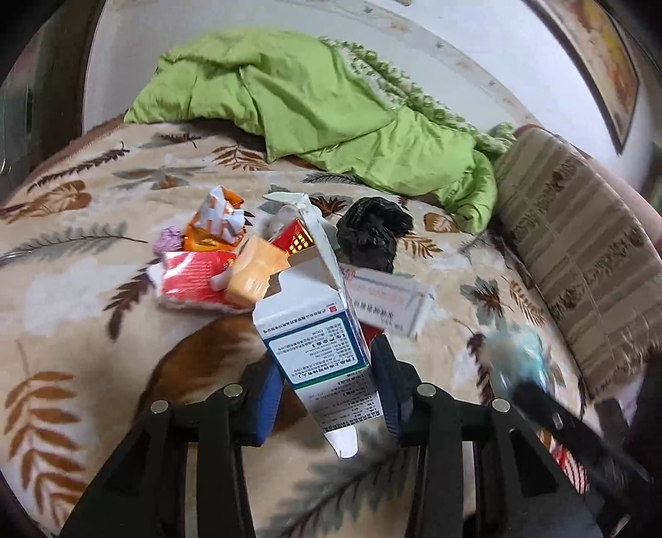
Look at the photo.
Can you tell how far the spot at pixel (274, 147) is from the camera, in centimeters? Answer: 46.6 centimeters.
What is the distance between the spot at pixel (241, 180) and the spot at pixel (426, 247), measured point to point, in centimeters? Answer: Looks like 35.0 centimeters.
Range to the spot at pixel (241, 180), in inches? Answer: Maybe 15.1 inches.
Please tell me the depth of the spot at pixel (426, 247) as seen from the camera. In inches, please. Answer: I'd estimate 17.6 inches.
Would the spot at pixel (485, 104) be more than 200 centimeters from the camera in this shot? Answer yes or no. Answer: no
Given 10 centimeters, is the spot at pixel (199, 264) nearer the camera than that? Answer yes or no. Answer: no
